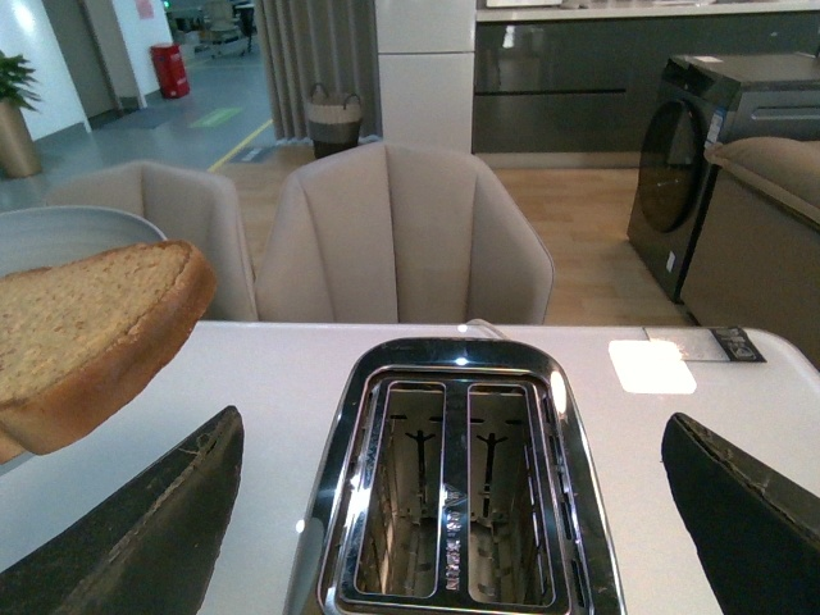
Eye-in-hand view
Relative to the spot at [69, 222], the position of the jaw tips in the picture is lower.
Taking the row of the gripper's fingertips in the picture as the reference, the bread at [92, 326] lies above it.
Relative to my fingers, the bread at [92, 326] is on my left.
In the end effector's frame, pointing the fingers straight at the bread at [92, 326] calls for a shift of 13 centimetres left and 3 centimetres down.
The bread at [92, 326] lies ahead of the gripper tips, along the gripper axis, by 9 centimetres.
